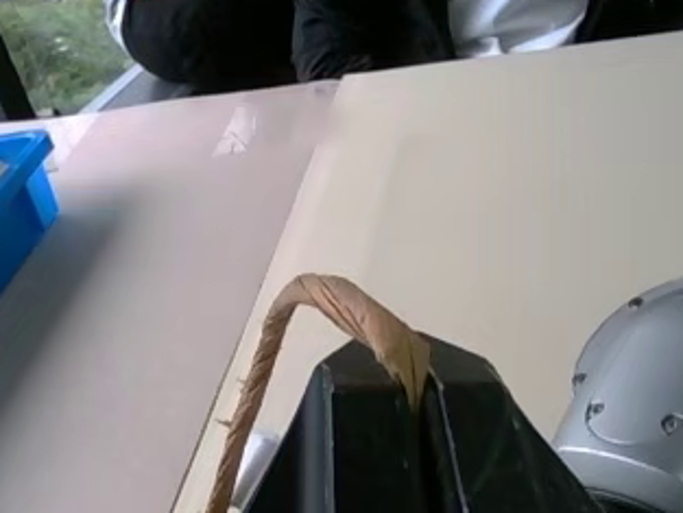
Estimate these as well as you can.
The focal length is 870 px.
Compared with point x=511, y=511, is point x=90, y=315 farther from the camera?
yep
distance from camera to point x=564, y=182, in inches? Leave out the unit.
19.9
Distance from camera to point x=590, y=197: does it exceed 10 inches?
yep
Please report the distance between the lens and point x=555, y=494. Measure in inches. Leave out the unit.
2.6
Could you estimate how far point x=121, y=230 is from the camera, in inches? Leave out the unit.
22.7
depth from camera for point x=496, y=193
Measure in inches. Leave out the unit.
20.2
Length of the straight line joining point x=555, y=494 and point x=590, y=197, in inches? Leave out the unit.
17.3
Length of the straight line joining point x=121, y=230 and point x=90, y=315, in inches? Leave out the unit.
3.7
